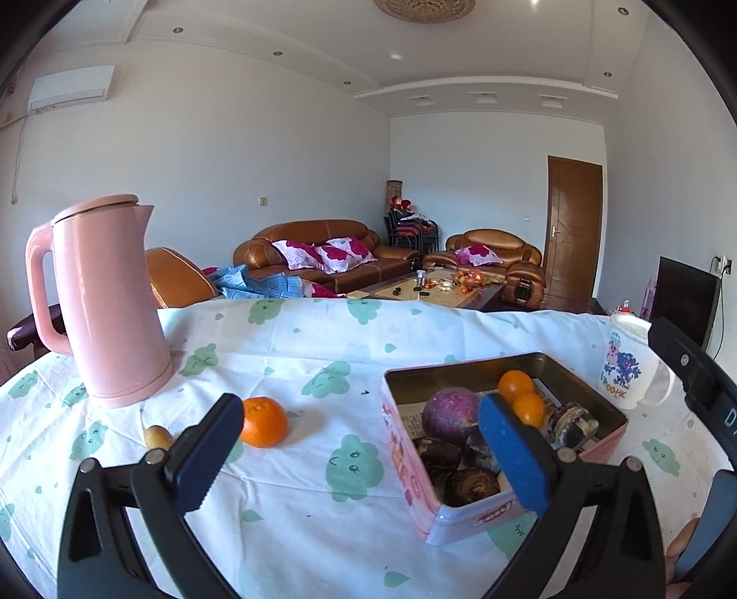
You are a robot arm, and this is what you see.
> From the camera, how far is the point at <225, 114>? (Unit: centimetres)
Estimated at 198.6 cm.
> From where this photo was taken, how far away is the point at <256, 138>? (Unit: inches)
The camera is 93.1 in from the point at <256, 138>.
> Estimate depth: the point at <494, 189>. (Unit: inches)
Estimated at 140.6 in.
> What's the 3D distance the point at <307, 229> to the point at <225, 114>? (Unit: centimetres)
I get 156.8 cm.
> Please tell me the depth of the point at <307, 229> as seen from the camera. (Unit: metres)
Roughly 2.918 m from the viewpoint.
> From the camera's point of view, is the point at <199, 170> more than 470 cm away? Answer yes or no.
no
